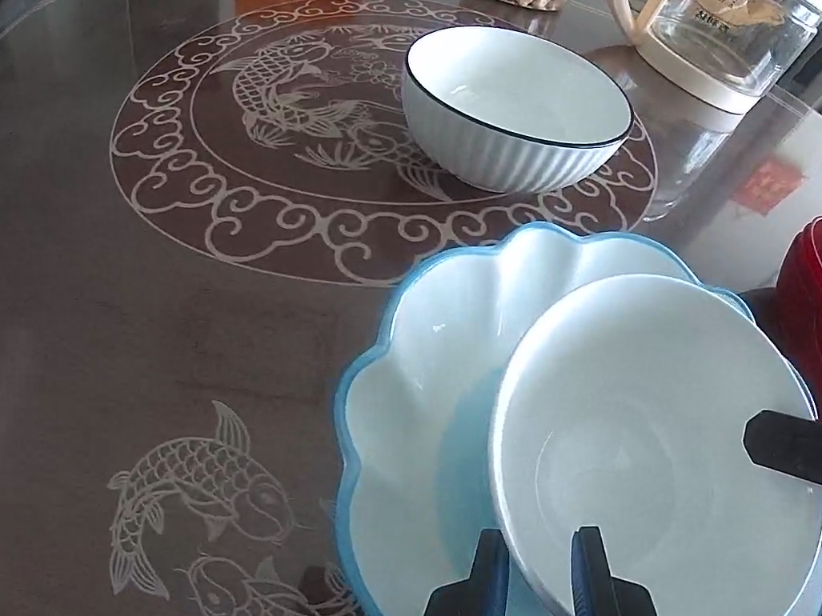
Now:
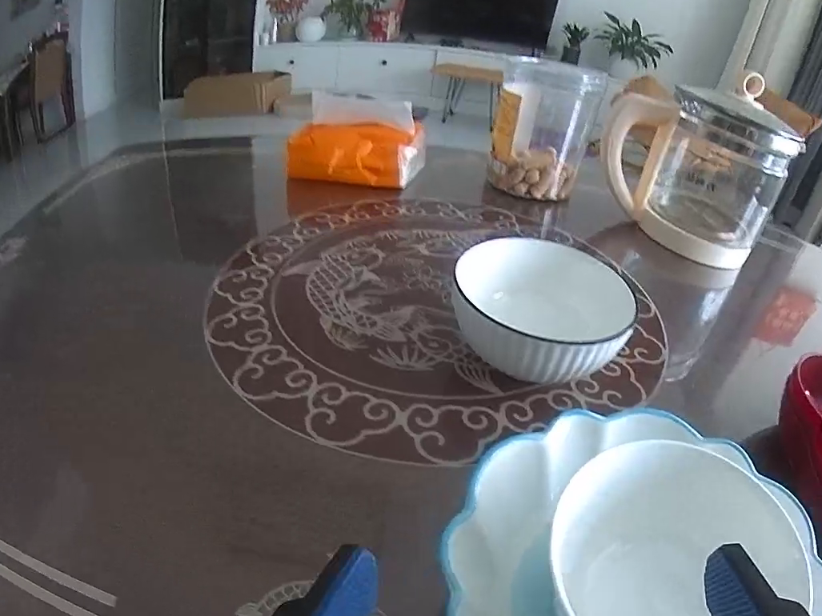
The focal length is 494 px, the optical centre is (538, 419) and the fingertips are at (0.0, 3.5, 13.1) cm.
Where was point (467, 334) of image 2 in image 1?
[415, 128]
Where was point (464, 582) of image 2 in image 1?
[363, 445]
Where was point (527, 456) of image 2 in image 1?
[470, 275]
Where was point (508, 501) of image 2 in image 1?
[439, 334]
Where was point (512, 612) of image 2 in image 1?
[437, 486]
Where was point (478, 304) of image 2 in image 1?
[430, 89]
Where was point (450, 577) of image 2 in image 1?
[344, 438]
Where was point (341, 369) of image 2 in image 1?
[257, 171]
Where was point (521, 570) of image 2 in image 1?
[452, 431]
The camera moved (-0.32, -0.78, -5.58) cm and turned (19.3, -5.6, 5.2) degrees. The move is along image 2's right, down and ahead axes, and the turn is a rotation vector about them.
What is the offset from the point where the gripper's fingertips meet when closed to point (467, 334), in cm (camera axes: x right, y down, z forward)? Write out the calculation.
In image 1: (415, 128)
Lens distortion: too large to triangulate
Depth by eye ≈ 28.1 cm
Right of the camera = (x - centre x) × depth / focal length = (467 - 538) × 28.1 / 494 = -4.0 cm
Down from the camera = (y - centre y) × depth / focal length = (334 - 419) × 28.1 / 494 = -4.8 cm
Offset = (right, down, depth) - fingertips = (-4.0, -4.8, 28.1) - (0.0, 3.5, 13.1) = (-4.0, -8.3, 15.0) cm
Would closing now pinch that exact spot? no
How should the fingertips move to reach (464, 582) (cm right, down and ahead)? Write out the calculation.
In image 1: (363, 445)
Lens distortion: too large to triangulate
Depth by eye ≈ 16.9 cm
Right of the camera ≈ -2.7 cm
Down from the camera ≈ 5.8 cm
Offset = (right, down, depth) - fingertips = (-2.7, 5.8, 16.9) - (0.0, 3.5, 13.1) = (-2.7, 2.3, 3.8) cm
Would closing now pinch that exact spot? no
